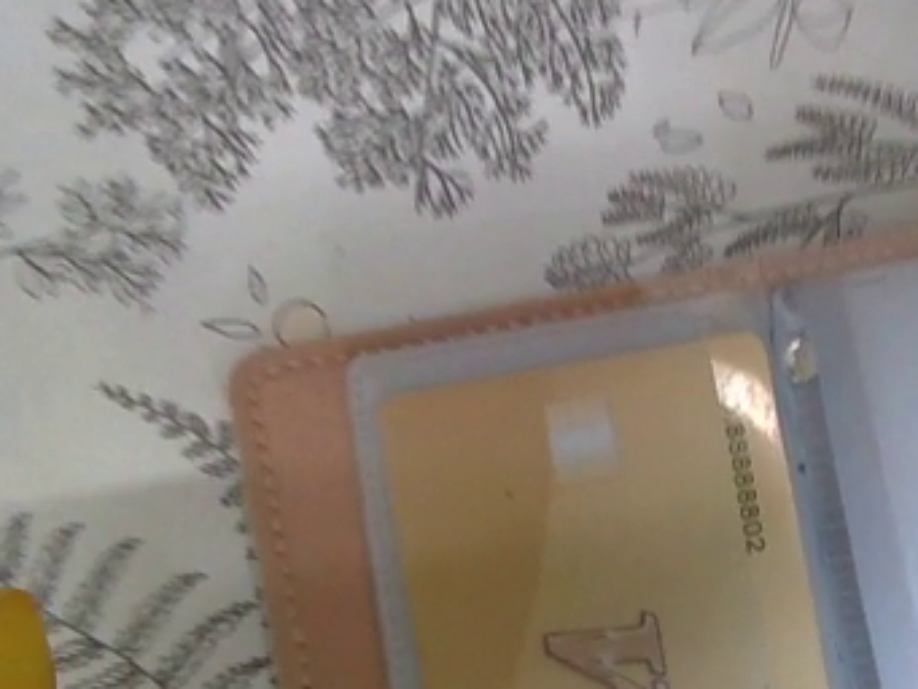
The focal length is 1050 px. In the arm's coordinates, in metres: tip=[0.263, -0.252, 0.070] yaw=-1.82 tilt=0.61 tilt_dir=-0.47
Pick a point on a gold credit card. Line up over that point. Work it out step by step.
Gold credit card: pixel (563, 596)
Where the gripper would land: (512, 554)
Offset right in the picture: about 0.007 m
Offset up in the picture: about -0.006 m
Picture right, in the arm's axes = (cos(yaw), sin(yaw)) = (cos(-1.82), sin(-1.82)) = (-0.247, -0.969)
Picture up, in the arm's axes = (-sin(yaw), cos(yaw)) = (0.969, -0.247)
Move = offset right * picture right + offset up * picture up = 0.007 * (-0.247, -0.969) + (-0.006) * (0.969, -0.247) = (-0.008, -0.005) m
New position = tip + move = (0.263, -0.252) + (-0.008, -0.005) = (0.255, -0.257) m
Length of the move = sqrt((-0.008)^2 + (-0.005)^2) = 0.009 m
Lined up before the move (within 0.02 m)? 0.009 < 0.02, so yes
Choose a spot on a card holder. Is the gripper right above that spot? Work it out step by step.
Card holder: pixel (292, 623)
Where the gripper would land: (512, 554)
Offset right in the picture: about -0.029 m
Offset up in the picture: about -0.008 m
Picture right, in the arm's axes = (cos(yaw), sin(yaw)) = (cos(-1.82), sin(-1.82)) = (-0.247, -0.969)
Picture up, in the arm's axes = (-sin(yaw), cos(yaw)) = (0.969, -0.247)
Move = offset right * picture right + offset up * picture up = -0.029 * (-0.247, -0.969) + (-0.008) * (0.969, -0.247) = (-0.001, 0.030) m
New position = tip + move = (0.263, -0.252) + (-0.001, 0.030) = (0.262, -0.222) m
Length of the move = sqrt((-0.001)^2 + 0.030^2) = 0.030 m
Lined up (within 0.02 m)? 0.030 >= 0.02, so no
